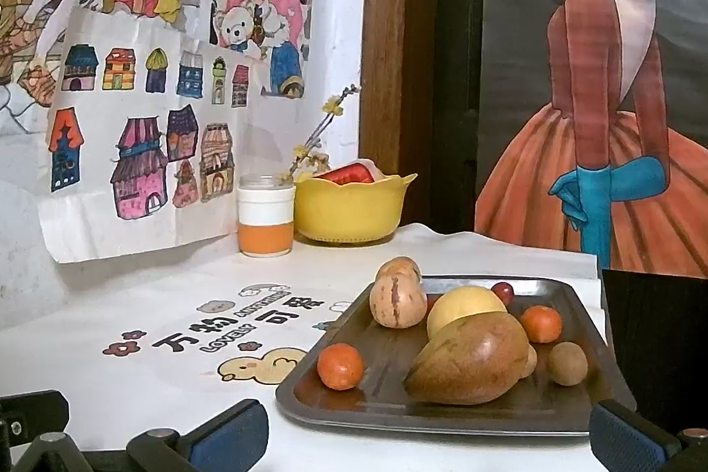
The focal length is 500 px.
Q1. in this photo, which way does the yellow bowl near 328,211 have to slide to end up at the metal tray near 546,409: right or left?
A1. right

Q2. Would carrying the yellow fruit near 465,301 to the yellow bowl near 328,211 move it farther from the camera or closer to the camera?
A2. farther

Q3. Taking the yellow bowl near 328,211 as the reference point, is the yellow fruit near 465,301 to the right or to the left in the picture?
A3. right

